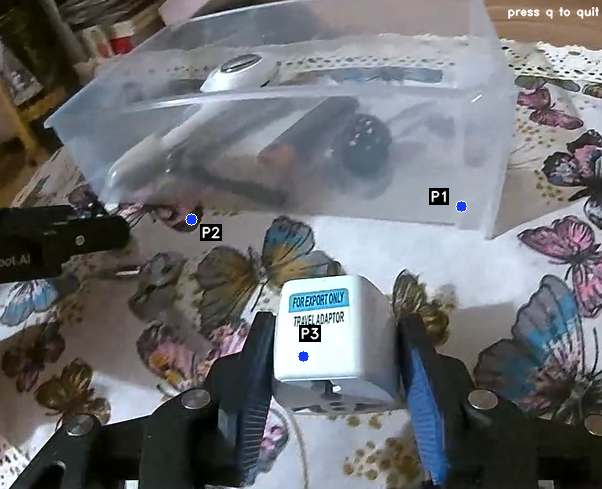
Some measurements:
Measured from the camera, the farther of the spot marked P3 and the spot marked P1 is the spot marked P1.
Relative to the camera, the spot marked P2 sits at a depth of 21.9 cm.
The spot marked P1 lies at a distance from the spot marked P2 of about 14.5 cm.
